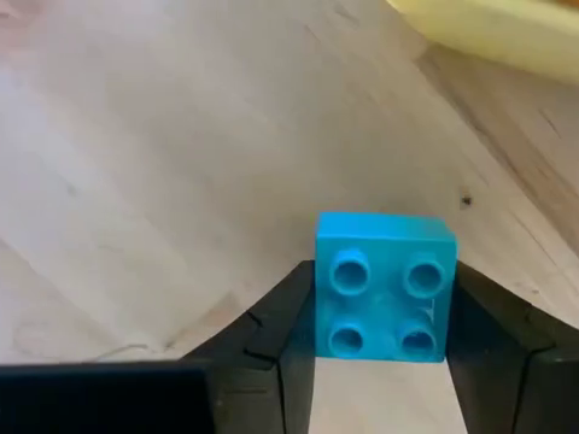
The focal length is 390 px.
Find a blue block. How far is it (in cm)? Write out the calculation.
Position in the image: (385, 271)
Endpoints: (315, 284), (451, 290)
Span in the image = √((451 − 315)² + (290 − 284)²) = 136 px
Actual span ≈ 3.1 cm
Depth = focal length × actual span ÷ span in the image = 390 × 3.1 ÷ 136 = 8.9 cm
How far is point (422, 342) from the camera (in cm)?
8.8
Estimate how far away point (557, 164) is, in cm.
11.1
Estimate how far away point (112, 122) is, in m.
0.116
